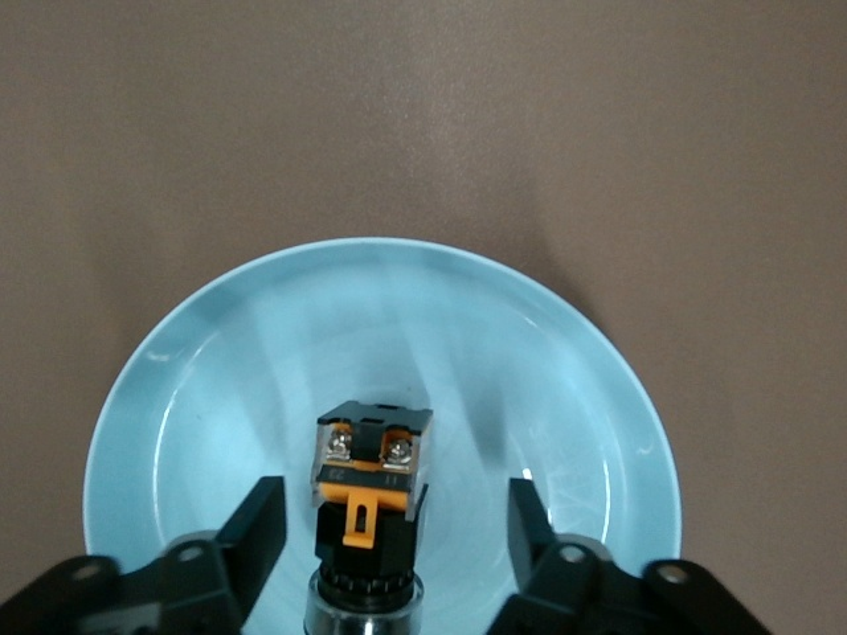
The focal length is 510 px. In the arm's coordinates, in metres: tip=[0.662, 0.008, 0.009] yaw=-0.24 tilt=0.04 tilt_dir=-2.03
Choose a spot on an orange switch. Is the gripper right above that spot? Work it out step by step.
Orange switch: at (372, 491)
Where the gripper would land: (395, 517)
Offset right in the picture ≈ -0.004 m
Offset up in the picture ≈ 0.020 m
Picture right, in the arm's axes = (cos(yaw), sin(yaw)) = (cos(-0.24), sin(-0.24)) = (0.971, -0.238)
Picture up, in the arm's axes = (-sin(yaw), cos(yaw)) = (0.238, 0.971)
Move = offset right × picture right + offset up × picture up = -0.004 × (0.971, -0.238) + 0.020 × (0.238, 0.971) = (0.001, 0.020) m
Goal = tip + move = (0.662, 0.008) + (0.001, 0.020) = (0.663, 0.028) m
Distance to move = √(0.001² + 0.020²) = 0.02002 m
Lined up (within 0.02 m)? 0.02002 ≥ 0.02, so no
